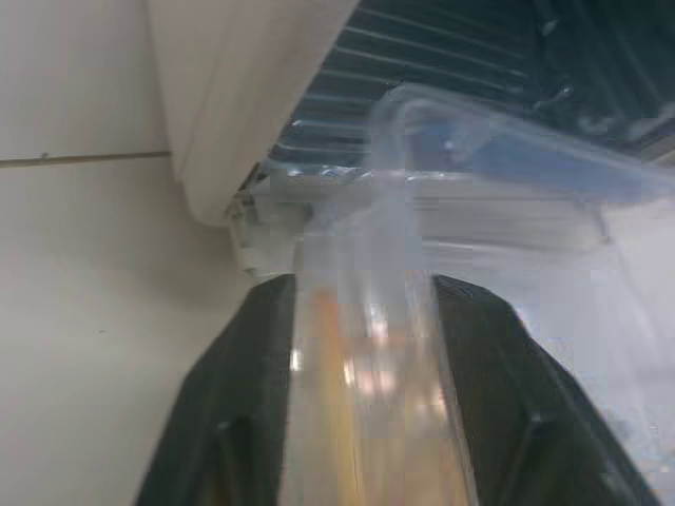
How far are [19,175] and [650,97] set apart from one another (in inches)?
13.05

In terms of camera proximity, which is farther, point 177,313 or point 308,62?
point 177,313

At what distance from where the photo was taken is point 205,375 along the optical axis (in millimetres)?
68

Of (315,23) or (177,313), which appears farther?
(177,313)

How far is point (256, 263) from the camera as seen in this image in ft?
0.516

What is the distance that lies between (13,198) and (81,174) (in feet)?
0.074

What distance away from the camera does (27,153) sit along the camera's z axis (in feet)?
0.477

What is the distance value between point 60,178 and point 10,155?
18 mm

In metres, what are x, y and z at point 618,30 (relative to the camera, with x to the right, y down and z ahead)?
(0.180, -0.144, 0.263)

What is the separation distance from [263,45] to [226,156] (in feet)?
0.145

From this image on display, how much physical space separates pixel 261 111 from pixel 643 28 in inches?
11.28

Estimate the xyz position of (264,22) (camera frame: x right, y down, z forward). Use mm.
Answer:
(-14, -45, 79)

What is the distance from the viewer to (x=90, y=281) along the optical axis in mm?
139

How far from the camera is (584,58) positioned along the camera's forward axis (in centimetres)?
26.1

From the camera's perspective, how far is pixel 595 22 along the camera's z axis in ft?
0.863

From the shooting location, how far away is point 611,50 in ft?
0.856

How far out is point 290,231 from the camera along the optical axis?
160 millimetres

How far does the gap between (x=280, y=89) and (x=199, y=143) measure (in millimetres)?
51

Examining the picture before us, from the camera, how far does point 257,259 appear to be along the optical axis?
0.158 meters

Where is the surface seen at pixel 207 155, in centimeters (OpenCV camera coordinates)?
(-4.0, -3.1, 12.8)
